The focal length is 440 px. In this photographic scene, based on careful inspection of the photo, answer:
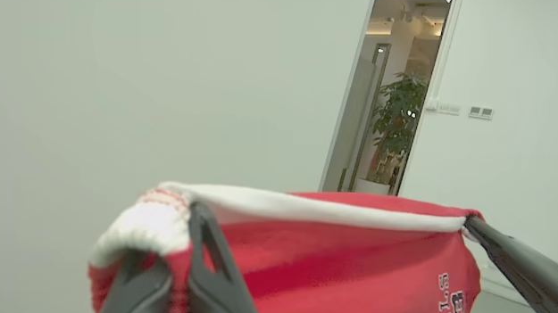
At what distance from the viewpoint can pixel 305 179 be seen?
1208mm

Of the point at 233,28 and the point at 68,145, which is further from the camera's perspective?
the point at 233,28

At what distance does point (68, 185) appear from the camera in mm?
595

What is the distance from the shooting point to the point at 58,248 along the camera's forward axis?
601mm

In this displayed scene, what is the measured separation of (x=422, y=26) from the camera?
14.163ft

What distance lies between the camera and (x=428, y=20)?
4.262m

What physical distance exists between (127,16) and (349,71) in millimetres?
732

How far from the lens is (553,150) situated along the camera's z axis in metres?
3.407

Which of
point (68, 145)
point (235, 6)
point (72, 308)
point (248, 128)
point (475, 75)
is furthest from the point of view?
point (475, 75)

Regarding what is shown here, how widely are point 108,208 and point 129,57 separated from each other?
24.0 cm

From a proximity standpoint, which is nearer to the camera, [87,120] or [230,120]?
[87,120]

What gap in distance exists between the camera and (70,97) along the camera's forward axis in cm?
57.2

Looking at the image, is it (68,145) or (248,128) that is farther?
(248,128)

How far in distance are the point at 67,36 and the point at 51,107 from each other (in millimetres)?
98

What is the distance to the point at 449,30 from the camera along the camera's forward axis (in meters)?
3.808

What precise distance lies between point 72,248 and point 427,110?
3.598 metres

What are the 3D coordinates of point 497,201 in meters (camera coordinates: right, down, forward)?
(1.530, 0.334, 3.579)

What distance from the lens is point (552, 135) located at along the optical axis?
3417 mm

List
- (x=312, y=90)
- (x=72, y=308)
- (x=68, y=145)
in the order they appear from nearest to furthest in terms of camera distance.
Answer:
(x=68, y=145)
(x=72, y=308)
(x=312, y=90)

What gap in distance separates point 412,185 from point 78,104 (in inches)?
143.05

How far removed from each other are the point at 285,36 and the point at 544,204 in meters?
3.059

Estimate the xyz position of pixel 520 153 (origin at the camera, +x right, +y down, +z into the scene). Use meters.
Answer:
(1.635, -0.004, 3.517)

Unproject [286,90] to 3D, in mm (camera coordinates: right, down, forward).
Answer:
(12, -146, 1027)
